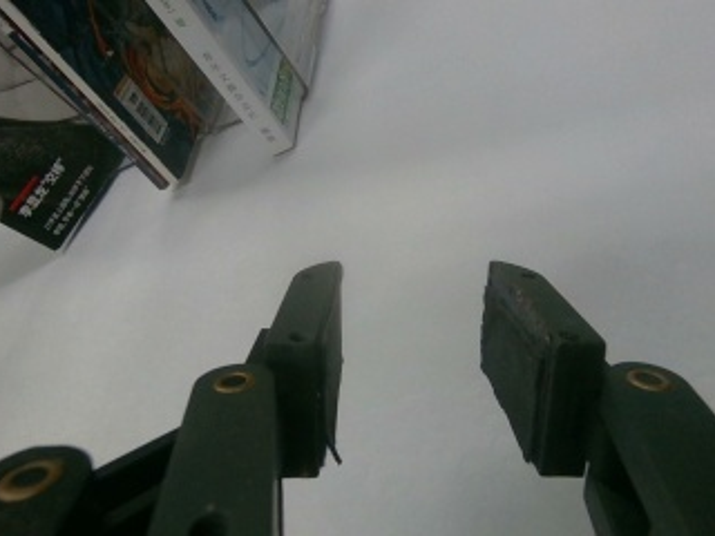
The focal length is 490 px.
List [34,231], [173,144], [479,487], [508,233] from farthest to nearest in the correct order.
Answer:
[34,231], [173,144], [508,233], [479,487]

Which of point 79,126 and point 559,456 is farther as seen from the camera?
point 79,126

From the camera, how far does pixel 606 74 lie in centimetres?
20.5

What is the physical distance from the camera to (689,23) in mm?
197

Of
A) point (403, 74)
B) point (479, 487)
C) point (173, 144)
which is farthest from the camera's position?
point (173, 144)

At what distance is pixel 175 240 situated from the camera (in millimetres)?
301

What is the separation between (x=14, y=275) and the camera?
389 mm

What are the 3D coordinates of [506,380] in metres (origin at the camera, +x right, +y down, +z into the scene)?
(0.027, 0.021, 0.089)

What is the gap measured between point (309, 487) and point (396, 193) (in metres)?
0.132

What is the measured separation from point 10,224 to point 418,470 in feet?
1.085

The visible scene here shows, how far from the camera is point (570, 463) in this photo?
0.244 ft

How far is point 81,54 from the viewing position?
0.263 m

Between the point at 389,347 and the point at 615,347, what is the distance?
78mm

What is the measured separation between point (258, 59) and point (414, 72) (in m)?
0.087

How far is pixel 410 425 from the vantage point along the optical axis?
0.167 meters

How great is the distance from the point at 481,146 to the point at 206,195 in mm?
177

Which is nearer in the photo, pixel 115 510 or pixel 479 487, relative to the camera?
pixel 115 510

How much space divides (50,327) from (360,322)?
23.4 cm

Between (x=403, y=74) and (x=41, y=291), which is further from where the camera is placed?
(x=41, y=291)

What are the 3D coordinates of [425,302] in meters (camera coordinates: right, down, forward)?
(0.027, 0.014, 0.190)

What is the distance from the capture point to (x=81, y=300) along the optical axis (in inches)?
12.55

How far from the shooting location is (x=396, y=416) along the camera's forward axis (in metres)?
0.172

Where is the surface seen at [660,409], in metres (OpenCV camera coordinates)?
(0.039, 0.018, 0.061)
